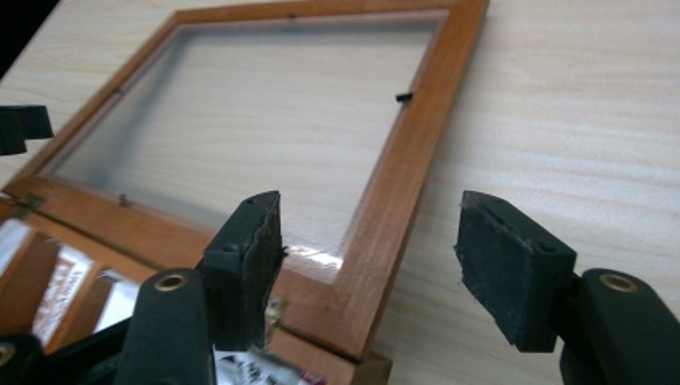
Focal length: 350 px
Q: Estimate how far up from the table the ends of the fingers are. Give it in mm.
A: 59
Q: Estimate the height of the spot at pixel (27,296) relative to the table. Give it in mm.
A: 39
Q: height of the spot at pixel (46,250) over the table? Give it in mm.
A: 43
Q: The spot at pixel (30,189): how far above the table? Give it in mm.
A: 48
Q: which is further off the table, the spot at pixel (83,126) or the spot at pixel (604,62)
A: spot at pixel (83,126)
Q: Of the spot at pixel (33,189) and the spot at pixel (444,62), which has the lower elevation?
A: spot at pixel (444,62)
